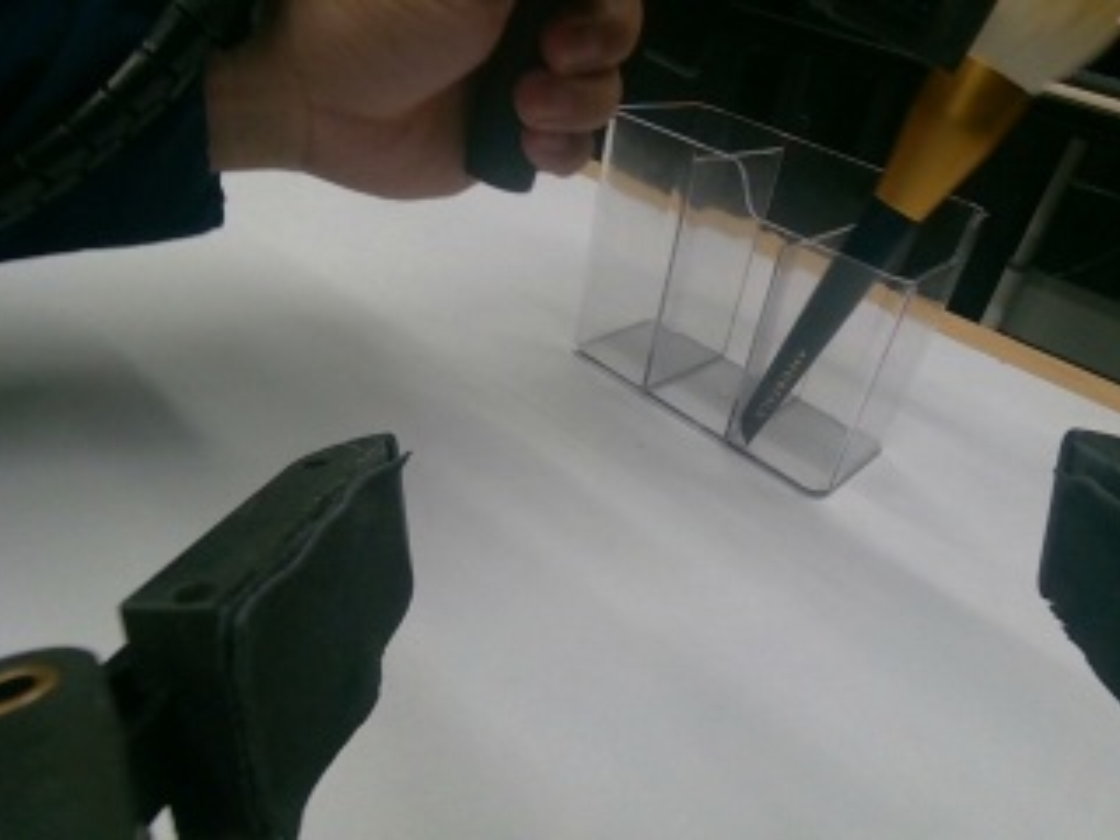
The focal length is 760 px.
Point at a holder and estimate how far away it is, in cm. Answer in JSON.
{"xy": [729, 201], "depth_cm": 25.1}
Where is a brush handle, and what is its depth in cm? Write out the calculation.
Location: (880, 239)
Opposite edges: (772, 415), (898, 214)
Span in pixels = sqrt((898 - 772)^2 + (415 - 214)^2) = 237 px
Actual span: about 7.8 cm
Distance = focal length * actual span / span in pixels = 760 * 7.8 / 237 = 25.0 cm
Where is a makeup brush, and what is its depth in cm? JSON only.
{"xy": [1041, 40], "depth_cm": 19.7}
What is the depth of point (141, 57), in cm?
18.2
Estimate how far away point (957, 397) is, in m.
0.37
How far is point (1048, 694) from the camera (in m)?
0.22
